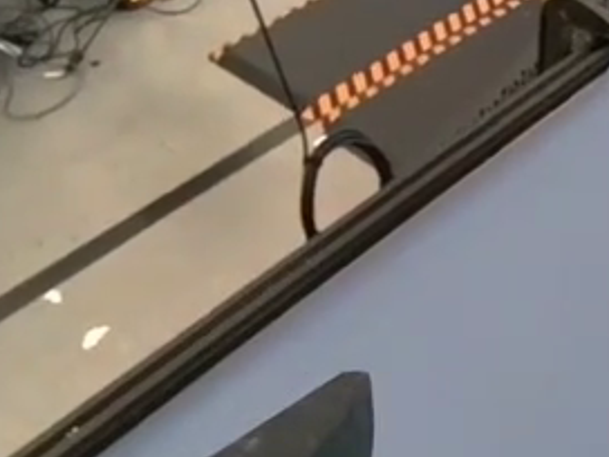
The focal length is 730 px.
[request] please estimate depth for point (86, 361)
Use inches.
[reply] 62.6 in
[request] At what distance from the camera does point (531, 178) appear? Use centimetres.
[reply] 48.0 cm
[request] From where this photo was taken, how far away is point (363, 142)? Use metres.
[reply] 1.548 m
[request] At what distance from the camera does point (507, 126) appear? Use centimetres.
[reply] 50.4 cm
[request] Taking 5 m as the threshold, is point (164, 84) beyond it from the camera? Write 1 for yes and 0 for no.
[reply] 0
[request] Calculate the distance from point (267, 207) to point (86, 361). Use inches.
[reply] 20.5 in
